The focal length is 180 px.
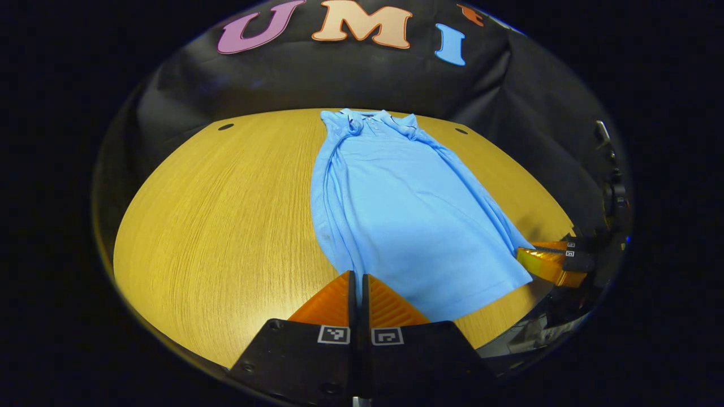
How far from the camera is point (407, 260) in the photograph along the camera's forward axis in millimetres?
159

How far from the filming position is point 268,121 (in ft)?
1.353

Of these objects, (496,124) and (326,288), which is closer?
(326,288)

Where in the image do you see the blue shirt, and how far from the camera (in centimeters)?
(396, 209), 20.5 centimeters

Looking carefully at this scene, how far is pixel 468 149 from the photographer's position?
40.2 cm

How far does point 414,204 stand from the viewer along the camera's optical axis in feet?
0.701

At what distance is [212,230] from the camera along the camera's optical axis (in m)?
0.153

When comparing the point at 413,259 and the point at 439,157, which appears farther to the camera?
the point at 439,157

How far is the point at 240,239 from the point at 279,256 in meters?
0.051

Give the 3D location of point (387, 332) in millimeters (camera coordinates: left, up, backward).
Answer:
(-12, -64, -62)

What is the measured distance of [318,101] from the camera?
1.681 feet

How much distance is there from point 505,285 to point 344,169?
0.268m

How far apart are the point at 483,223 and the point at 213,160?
473 millimetres

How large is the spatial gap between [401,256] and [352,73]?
2.070 feet

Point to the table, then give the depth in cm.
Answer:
[215, 226], 15.8 cm

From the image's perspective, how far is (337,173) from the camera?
0.795 feet

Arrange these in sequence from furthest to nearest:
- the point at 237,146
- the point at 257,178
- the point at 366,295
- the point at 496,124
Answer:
the point at 496,124 → the point at 237,146 → the point at 257,178 → the point at 366,295

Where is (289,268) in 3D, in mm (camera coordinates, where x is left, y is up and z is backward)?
(64, -62, -143)

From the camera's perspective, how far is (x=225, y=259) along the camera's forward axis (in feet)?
0.439
